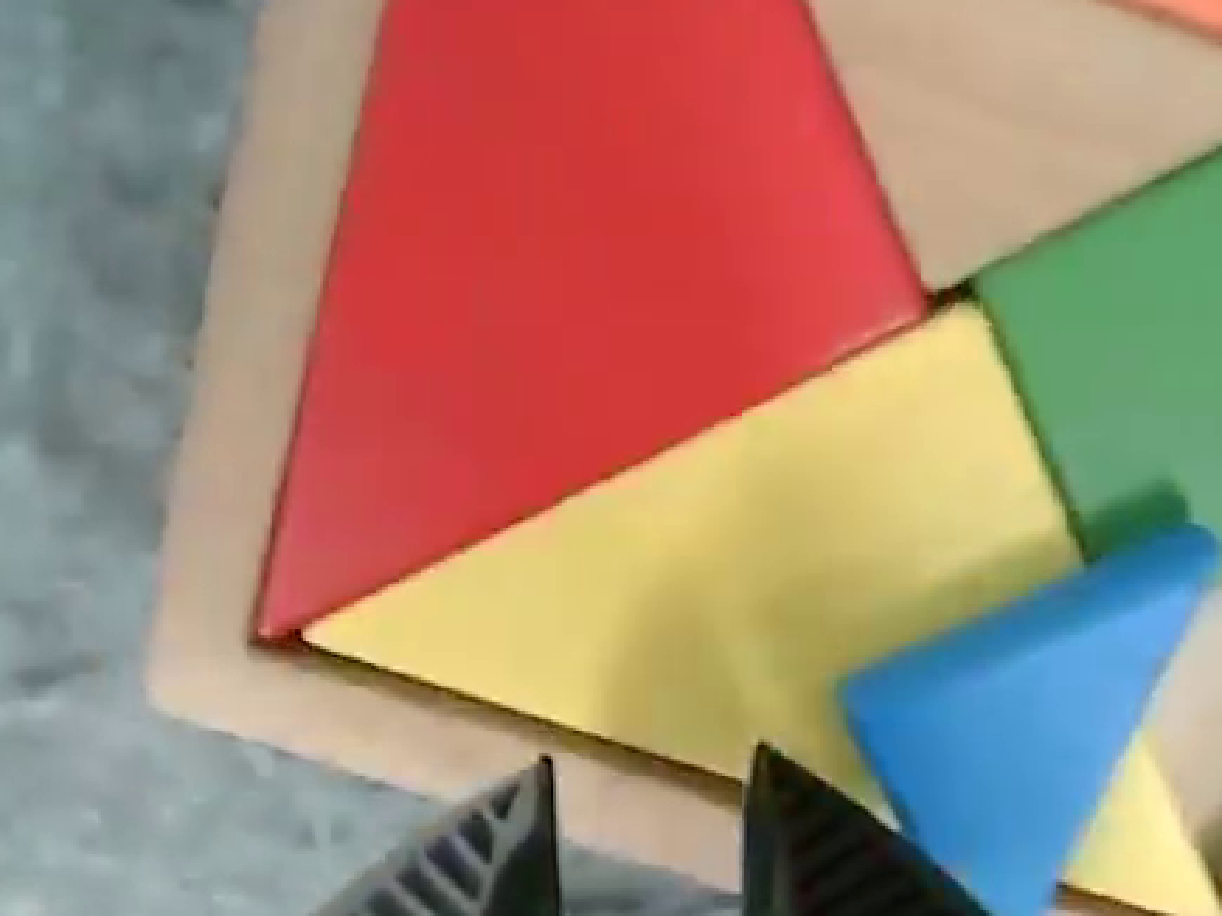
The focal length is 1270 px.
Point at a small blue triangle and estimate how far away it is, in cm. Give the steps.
Pixel: (1026, 709)
Opposite edges: (927, 641), (1130, 744)
Span in the image = sqrt((1130 - 927)^2 + (744 - 641)^2) = 228 px
Physical span ≈ 2.0 cm
Depth = focal length * physical span / span in the image = 1270 * 2.0 / 228 = 11.1 cm
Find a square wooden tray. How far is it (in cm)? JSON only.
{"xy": [217, 473], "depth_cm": 11.8}
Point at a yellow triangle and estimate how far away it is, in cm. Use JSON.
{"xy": [754, 571], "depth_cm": 12.0}
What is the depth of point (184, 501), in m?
0.119
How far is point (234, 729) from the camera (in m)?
0.128
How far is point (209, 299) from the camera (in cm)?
11.2
